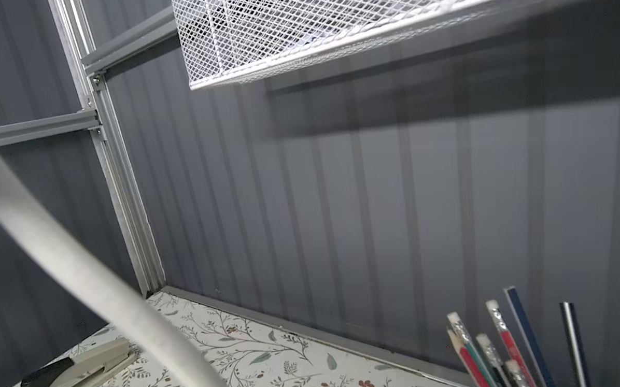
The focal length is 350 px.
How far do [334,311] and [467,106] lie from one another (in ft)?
1.033

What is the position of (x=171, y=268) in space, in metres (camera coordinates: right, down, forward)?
(-0.319, 0.160, 0.754)

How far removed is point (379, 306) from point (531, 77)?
0.292 m

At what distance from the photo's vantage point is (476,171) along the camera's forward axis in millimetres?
365

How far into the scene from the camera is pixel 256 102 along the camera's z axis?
0.484m

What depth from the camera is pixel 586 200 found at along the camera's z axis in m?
0.327

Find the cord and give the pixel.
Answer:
[51, 238]

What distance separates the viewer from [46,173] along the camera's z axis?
0.606m

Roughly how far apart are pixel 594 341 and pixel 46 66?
0.879 metres

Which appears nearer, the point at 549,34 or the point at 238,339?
the point at 549,34

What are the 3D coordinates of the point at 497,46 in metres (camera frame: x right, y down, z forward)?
(0.157, -0.116, 0.328)

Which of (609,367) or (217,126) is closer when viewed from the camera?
(609,367)

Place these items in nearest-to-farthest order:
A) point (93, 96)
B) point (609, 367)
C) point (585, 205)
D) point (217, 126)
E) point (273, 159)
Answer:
1. point (585, 205)
2. point (609, 367)
3. point (273, 159)
4. point (217, 126)
5. point (93, 96)

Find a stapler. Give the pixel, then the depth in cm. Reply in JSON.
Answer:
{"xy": [78, 377], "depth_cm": 45.5}

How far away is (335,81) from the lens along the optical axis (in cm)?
41.4

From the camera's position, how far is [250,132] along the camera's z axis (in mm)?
506

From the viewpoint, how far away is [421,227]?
41.2 centimetres

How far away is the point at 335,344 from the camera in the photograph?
0.484 m

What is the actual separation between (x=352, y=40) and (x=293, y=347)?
38.9 centimetres
